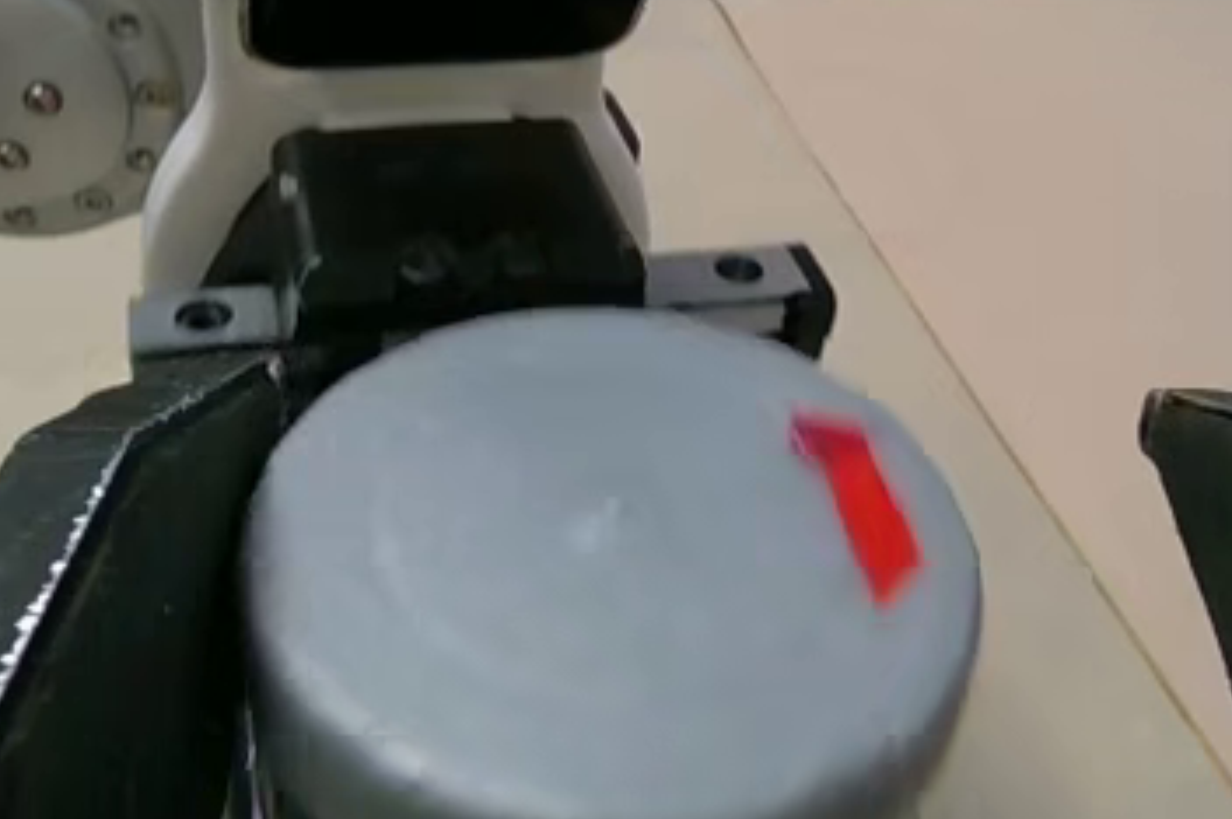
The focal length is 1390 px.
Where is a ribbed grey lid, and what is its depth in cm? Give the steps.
Position in the image: (586, 670)
Endpoints: (250, 621), (978, 621)
Size in the image = 978 - 250 = 728 px
True size ≈ 4.5 cm
Distance from the camera = focal length * true size / size in the image = 1390 * 4.5 / 728 = 8.6 cm
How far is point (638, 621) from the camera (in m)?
0.082
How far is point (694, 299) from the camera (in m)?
0.154
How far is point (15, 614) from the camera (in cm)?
6.3
